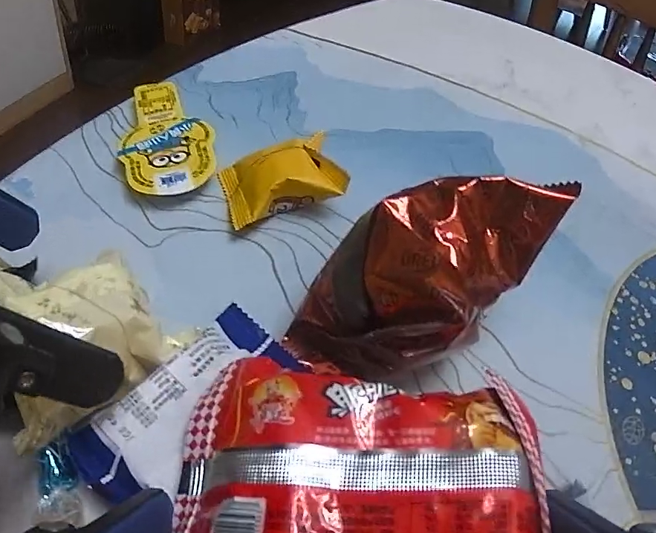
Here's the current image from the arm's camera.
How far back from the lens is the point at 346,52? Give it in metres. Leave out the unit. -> 0.396
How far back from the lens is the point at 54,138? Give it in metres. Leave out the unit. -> 1.620
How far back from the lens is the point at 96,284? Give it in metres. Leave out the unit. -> 0.165
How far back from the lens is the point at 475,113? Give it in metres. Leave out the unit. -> 0.343
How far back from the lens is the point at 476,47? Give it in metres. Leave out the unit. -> 0.424
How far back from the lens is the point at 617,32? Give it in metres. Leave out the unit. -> 0.768
